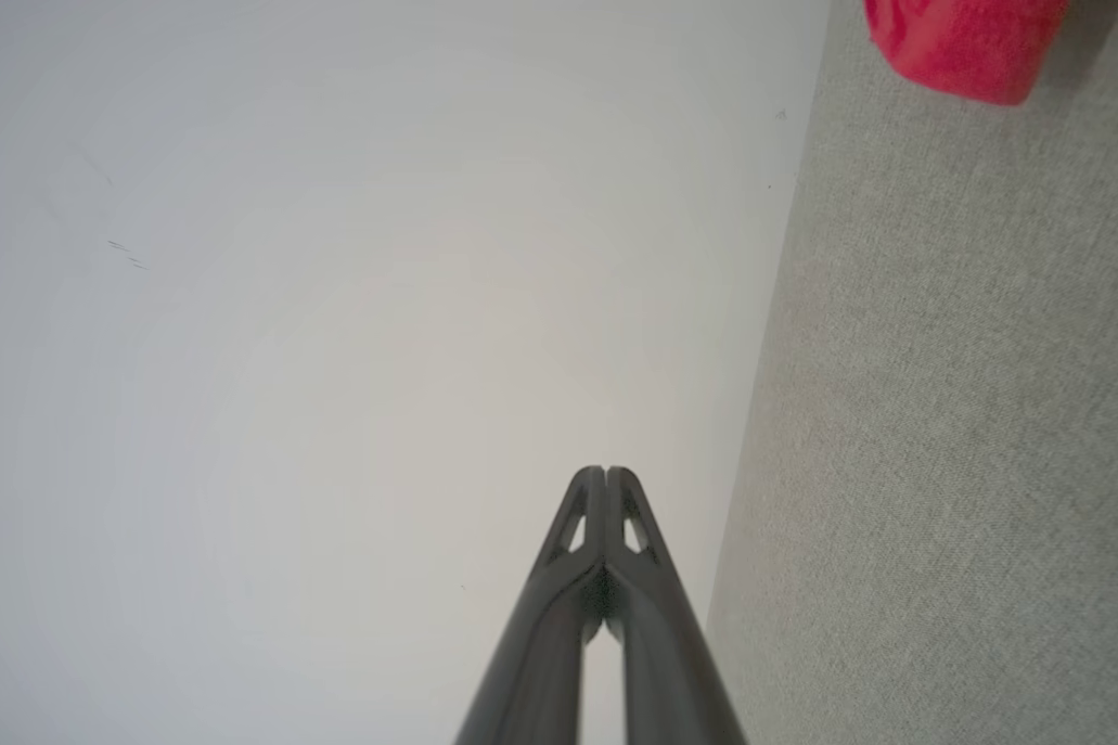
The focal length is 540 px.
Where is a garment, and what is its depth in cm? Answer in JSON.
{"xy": [965, 45], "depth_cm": 12.4}
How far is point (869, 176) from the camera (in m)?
0.238
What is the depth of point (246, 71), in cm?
46.2
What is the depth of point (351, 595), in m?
0.746
